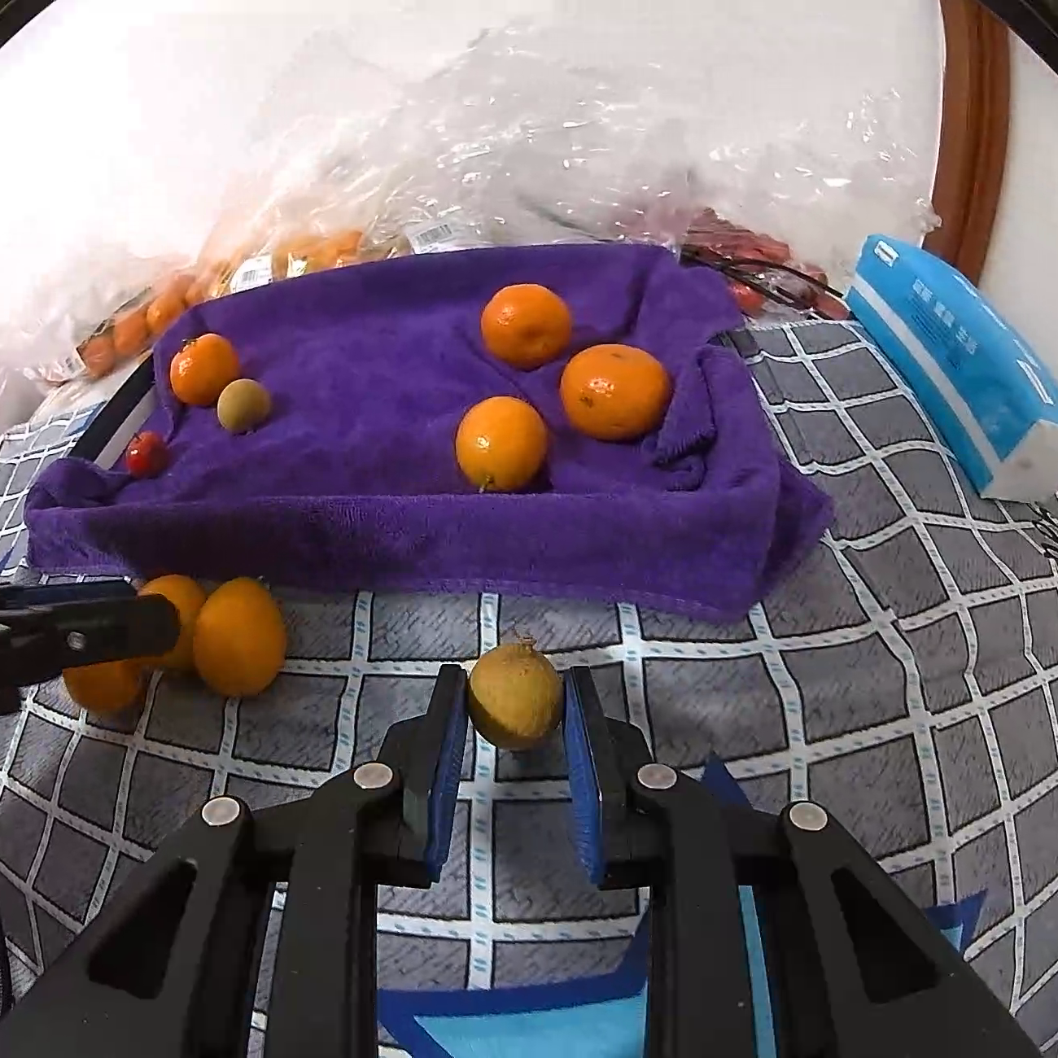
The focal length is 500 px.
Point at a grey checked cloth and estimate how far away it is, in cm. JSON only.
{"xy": [871, 692], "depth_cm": 11.4}
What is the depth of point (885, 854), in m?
0.09
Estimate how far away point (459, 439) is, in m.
0.17
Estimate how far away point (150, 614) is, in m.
0.12
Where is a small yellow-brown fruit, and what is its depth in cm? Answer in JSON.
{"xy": [516, 692], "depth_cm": 10.4}
